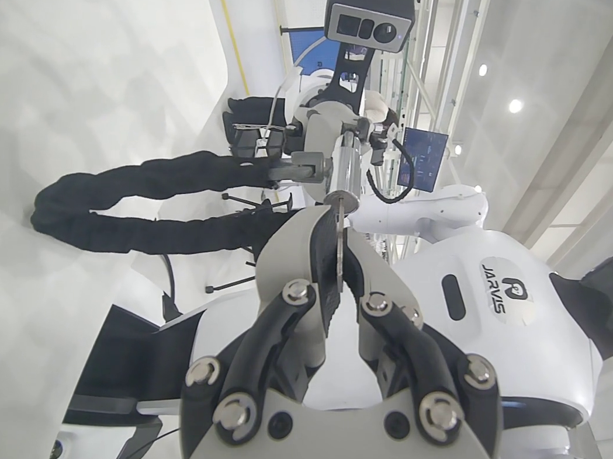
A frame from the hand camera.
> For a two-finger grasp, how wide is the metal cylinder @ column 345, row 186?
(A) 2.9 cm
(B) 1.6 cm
B
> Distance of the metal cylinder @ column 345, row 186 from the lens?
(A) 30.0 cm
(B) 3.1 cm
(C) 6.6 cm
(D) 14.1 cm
D
